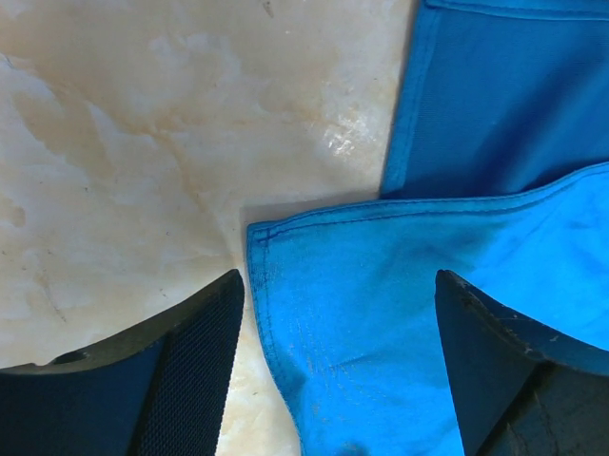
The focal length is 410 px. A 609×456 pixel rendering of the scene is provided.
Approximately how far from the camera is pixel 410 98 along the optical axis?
14.5cm

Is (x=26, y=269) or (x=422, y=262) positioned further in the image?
(x=422, y=262)

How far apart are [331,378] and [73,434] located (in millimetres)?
154

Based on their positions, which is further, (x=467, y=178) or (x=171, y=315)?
(x=467, y=178)

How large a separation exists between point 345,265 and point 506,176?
3.20 inches

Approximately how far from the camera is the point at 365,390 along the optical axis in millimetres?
211

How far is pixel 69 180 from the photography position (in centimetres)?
13.0

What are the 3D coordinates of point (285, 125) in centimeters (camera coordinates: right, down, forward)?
(-0.6, -3.4, 13.9)

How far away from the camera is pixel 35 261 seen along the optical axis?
0.139 m

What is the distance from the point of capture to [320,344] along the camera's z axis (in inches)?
7.33

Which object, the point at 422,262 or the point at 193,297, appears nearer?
the point at 193,297

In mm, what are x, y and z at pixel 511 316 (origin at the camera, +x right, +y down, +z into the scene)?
(50, 22, 96)

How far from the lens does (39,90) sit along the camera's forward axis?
11.7cm

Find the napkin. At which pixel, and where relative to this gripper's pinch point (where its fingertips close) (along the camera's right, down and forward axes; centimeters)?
(549, 238), offset (11.3, -1.4, 5.2)

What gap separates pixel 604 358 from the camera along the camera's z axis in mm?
69

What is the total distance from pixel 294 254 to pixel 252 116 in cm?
5.5

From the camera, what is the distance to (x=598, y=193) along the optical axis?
0.195 meters

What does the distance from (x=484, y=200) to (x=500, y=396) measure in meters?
0.106
